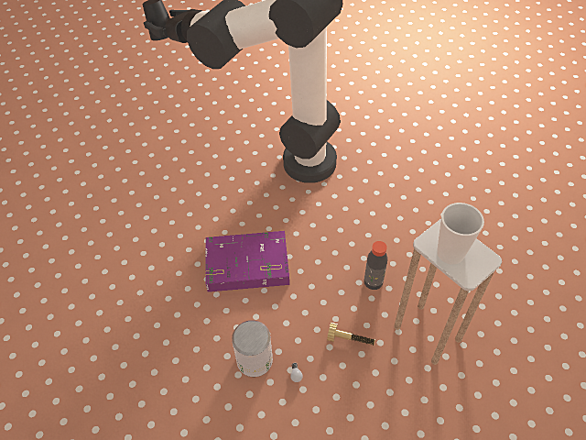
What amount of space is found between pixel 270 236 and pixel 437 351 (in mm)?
449

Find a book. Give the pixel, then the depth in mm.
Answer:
(246, 261), 1312 mm

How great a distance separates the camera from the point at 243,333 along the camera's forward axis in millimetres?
1121

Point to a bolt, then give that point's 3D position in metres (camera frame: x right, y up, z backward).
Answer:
(346,335), at (0.111, -0.239, -1.207)

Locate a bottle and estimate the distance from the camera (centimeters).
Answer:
(375, 266), 122.8 centimeters

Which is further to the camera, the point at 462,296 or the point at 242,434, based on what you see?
the point at 242,434

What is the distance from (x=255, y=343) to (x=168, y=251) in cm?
38.2

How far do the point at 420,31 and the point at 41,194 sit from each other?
4.101 feet

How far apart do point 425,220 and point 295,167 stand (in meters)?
0.349

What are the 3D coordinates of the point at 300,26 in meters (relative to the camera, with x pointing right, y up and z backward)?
(0.015, 0.380, -1.145)

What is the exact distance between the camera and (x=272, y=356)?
1.195m

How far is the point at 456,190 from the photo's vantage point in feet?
4.838

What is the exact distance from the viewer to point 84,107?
1688 mm

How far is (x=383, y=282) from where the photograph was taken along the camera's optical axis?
1307 millimetres

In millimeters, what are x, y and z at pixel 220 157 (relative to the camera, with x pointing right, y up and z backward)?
(-195, 168, -1558)

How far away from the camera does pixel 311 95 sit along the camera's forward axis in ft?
4.289

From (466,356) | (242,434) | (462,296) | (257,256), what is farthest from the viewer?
(257,256)

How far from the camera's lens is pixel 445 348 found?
3.981ft

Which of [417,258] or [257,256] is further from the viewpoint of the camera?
[257,256]

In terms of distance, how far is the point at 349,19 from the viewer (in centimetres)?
193.0

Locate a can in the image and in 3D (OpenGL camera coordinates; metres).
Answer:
[253,348], at (-0.075, -0.243, -1.101)
